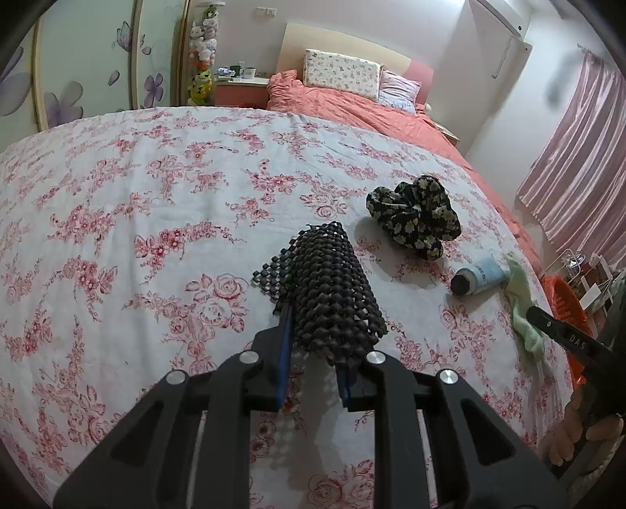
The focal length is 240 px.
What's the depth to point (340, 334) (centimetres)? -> That's 9.2 cm.
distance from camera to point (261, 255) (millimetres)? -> Roughly 154 mm from the viewpoint.
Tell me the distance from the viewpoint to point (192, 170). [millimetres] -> It's 193 mm away.
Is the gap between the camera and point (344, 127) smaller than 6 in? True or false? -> False
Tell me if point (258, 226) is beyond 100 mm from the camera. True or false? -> True
